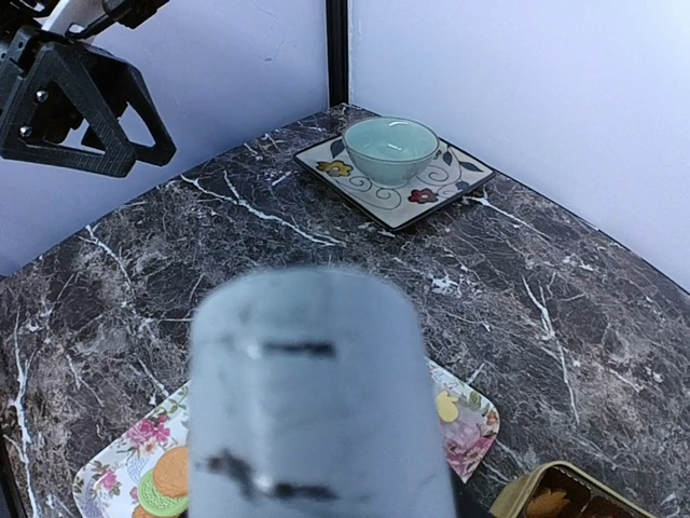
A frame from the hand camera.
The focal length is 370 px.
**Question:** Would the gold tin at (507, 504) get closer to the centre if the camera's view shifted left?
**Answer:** No

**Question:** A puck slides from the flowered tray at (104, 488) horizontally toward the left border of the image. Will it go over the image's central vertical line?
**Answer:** No

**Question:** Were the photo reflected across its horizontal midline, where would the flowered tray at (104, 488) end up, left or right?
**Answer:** Left

